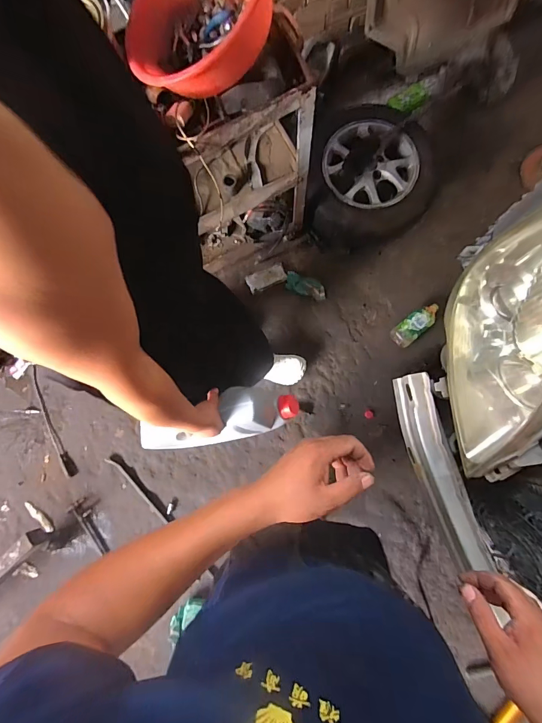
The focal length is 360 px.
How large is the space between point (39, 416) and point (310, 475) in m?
1.518

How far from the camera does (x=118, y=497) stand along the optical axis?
1471 millimetres

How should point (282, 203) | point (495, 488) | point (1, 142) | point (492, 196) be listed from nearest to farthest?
point (1, 142) → point (495, 488) → point (282, 203) → point (492, 196)

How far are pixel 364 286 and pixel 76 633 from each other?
1.467 m

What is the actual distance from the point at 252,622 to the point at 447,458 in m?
0.474

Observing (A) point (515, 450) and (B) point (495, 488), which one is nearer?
(A) point (515, 450)

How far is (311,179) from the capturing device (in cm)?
142.5

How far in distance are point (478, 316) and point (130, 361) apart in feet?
2.039

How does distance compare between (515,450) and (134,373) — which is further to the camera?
(515,450)

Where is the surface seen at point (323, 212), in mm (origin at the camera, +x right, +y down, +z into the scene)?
(218, -612, 1484)

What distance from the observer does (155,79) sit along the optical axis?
76.9cm

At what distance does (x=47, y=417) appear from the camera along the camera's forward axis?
1.516 meters

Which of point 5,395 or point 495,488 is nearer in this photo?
point 495,488

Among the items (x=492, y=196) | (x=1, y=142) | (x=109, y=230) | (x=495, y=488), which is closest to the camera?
(x=1, y=142)

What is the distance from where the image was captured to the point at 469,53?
1.487m

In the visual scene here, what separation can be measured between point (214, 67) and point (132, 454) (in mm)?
1325

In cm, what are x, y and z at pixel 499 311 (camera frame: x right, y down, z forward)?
(38.7, -8.4, 61.0)

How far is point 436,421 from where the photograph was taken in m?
0.708

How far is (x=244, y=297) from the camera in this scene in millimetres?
1565

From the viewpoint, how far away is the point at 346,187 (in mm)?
1537

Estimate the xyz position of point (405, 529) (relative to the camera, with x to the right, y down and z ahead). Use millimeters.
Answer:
(519, 648, 1388)

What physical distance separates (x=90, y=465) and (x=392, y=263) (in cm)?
152.8

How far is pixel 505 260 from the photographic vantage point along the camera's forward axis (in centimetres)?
58.2
